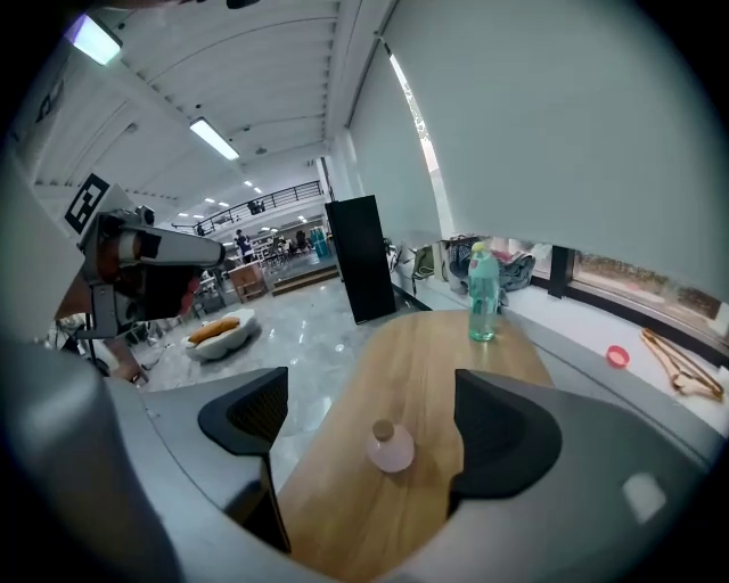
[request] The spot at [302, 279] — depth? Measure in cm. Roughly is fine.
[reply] 360 cm.
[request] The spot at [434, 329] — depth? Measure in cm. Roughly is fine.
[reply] 53 cm.
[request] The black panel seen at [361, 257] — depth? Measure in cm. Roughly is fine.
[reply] 139 cm.
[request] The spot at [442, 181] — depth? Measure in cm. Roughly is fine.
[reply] 109 cm.
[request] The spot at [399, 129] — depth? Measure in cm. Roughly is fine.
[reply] 118 cm.
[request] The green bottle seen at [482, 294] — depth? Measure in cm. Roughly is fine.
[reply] 38 cm.
